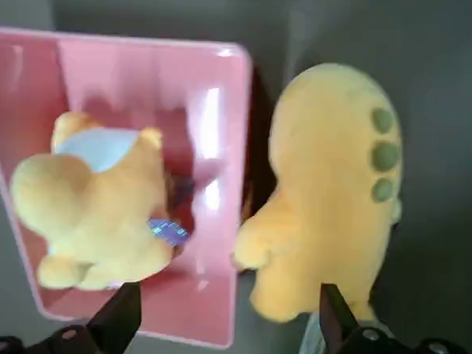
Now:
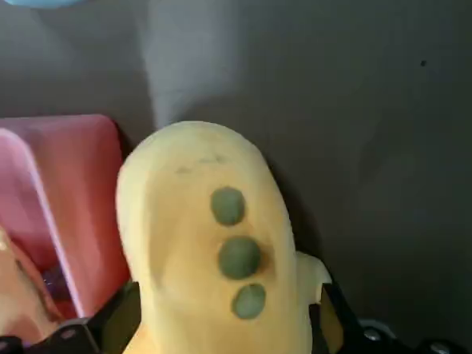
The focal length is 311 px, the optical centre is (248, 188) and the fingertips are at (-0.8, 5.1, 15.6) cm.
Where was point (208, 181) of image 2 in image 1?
[369, 102]
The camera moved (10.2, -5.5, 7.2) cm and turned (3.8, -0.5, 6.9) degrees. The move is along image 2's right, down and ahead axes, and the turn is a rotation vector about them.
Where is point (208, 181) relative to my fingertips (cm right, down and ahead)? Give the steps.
Match in image 1: (369, 102)
Lens distortion: small
With the camera's turn undone = (369, 102) rotated by (-3.8, 0.5, -6.9) degrees = (360, 110)
Disparity in x = 360 - 208 = 152 px
Pixels from centre = 360 - 248 = 112 px
Depth = (focal length · move right - pixels from centre · move ahead) / disparity = (311 · 10.2 - 112 · 7.2) / 152 = (3172.2 - 806.4) / 152 = 2365.8 / 152 = 15.6 cm
Right of the camera = (x - centre x) · depth / focal length = (208 - 248) · 15.6 / 311 = -2.0 cm
Down from the camera = (y - centre y) · depth / focal length = (181 - 188) · 15.6 / 311 = -0.4 cm
Offset = (right, down, depth) - fingertips = (-2.0, -0.4, 15.6) - (-0.8, 5.1, 15.6) = (-1.2, -5.5, 0.0) cm
Between the fingers? no
